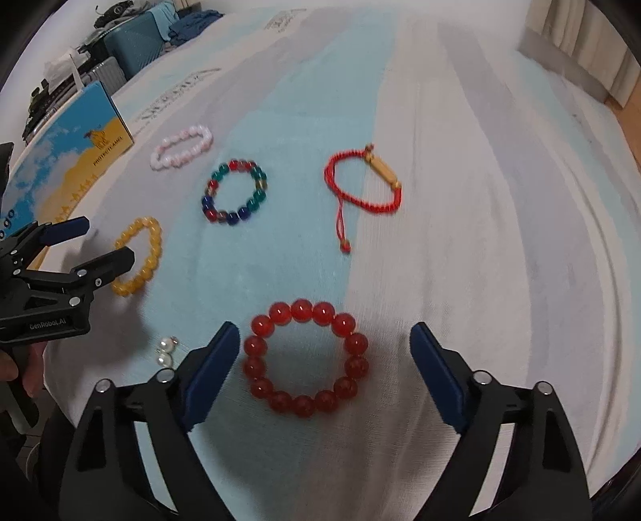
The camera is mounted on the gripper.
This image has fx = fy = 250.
Query: How far is pixel [335, 201] to the bed at [501, 241]? No need to be exact. Tell me briefly.
Result: ~5 inches
Query: How far is pixel [230, 231] to pixel [341, 93]? No need to be exact. Tell me briefly.
Result: ~9 inches
Query: How far is pixel [141, 239] to pixel [197, 378]? No need to be exact. Tell me briefly.
Result: ~7 inches
Query: How far is pixel [250, 159] to pixel [248, 340]? No need to be exact. Tell me briefly.
Result: ~6 inches
Query: In this image, which is closer: pixel [197, 378] or the bed at [501, 241]? Tell me briefly.
Result: I'd say pixel [197, 378].
Query: Depth reading at pixel [248, 340]? No need to be exact. Tell me briefly.
Result: About 5 inches from the camera.
Query: What's the distance to pixel [230, 231] from the camera position? No need to be exact. Tell me briefly.
Result: About 7 inches.
